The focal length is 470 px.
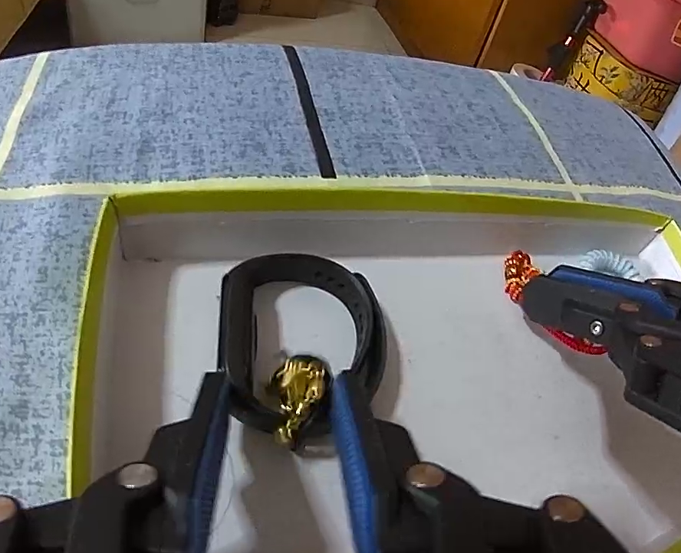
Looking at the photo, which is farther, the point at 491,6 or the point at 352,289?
the point at 491,6

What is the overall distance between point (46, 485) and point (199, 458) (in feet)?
0.225

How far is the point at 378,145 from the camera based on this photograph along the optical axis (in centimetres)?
22.9

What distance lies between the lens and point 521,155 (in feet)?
0.841

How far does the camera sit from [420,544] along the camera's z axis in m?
0.069

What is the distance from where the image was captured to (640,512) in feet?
0.477

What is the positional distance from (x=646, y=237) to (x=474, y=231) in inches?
4.81

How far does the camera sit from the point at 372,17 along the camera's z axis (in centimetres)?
149.8

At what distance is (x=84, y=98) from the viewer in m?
0.205

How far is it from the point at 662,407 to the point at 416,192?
11.1 centimetres

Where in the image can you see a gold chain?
[299,395]

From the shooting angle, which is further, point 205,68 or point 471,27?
point 471,27

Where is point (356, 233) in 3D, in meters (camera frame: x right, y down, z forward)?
(0.006, -0.016, 0.173)

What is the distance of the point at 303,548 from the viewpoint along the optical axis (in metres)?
0.118

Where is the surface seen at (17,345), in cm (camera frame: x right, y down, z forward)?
(-10.6, 2.4, 12.9)

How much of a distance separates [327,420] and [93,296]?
0.242ft

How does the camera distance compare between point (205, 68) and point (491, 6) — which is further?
point (491, 6)

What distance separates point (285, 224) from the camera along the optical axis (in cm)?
16.2
